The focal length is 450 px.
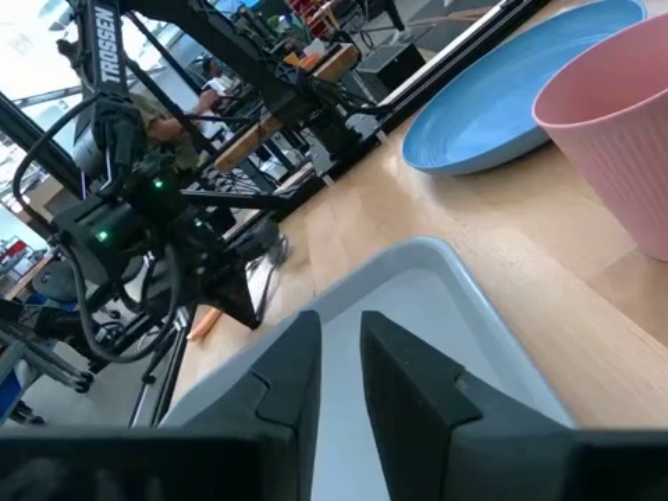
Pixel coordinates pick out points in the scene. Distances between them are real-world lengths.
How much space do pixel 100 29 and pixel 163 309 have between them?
31.3 cm

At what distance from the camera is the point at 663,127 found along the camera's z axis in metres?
0.197

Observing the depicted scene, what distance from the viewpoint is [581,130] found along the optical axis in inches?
8.44

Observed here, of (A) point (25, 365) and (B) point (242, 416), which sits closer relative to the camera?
(B) point (242, 416)

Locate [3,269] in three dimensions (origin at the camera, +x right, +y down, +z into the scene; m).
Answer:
(-2.855, 0.162, 3.670)

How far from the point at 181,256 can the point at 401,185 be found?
0.278m

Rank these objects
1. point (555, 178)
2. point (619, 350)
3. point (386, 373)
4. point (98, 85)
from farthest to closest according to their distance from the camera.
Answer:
point (98, 85)
point (555, 178)
point (619, 350)
point (386, 373)

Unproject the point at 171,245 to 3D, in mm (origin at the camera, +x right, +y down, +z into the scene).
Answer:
(-171, -5, 464)

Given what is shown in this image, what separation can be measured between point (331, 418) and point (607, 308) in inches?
7.67

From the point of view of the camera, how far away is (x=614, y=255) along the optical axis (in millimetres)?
286

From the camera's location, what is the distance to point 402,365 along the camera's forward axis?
7.6cm

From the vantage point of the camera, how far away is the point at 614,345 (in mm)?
245

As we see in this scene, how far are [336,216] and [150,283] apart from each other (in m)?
0.268

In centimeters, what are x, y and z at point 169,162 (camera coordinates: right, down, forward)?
(-17.8, -9.5, 47.3)

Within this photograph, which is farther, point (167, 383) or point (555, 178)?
point (167, 383)

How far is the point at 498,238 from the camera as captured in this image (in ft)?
1.215

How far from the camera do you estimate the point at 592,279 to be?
284 mm

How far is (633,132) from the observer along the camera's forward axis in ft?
0.667

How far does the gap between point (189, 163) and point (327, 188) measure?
27.8 centimetres

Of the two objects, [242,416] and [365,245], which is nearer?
[242,416]

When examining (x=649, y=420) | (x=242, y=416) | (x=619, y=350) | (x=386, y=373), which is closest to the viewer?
(x=242, y=416)

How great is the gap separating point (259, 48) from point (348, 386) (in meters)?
0.505

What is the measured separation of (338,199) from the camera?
26.73 inches
